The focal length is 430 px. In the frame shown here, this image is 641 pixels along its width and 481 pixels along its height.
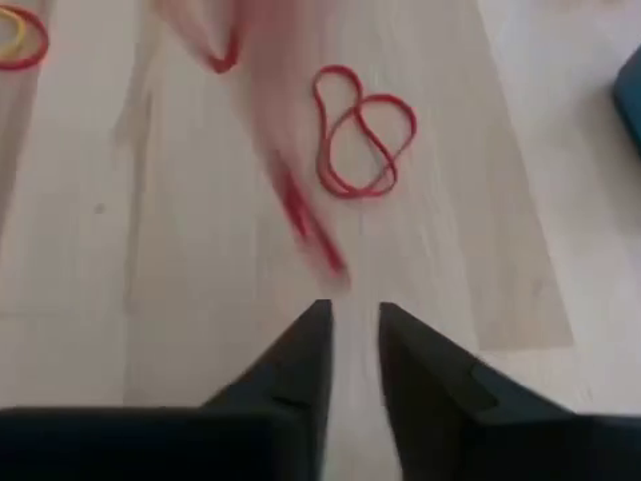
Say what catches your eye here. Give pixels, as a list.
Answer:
- blurred red band [290, 201]

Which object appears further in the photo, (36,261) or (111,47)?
(111,47)

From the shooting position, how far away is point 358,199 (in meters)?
0.197

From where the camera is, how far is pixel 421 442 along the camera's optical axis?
74 millimetres

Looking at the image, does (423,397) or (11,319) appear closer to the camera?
(423,397)

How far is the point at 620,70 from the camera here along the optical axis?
26.0 centimetres

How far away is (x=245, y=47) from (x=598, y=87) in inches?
8.51

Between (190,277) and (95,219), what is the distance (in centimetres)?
4.3

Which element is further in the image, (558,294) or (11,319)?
(558,294)

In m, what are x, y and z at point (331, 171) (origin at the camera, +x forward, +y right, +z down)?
(0.198, 0.005, -0.031)

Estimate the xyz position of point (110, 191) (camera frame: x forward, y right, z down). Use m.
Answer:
(0.173, -0.085, -0.020)

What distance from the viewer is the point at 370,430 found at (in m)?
0.159

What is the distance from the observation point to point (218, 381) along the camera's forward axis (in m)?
0.154

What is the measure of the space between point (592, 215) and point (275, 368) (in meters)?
0.217

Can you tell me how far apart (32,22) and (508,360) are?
0.851 ft

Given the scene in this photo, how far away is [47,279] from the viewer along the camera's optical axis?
155 millimetres

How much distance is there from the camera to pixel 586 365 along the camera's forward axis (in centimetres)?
18.9

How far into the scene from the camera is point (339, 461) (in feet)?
0.500
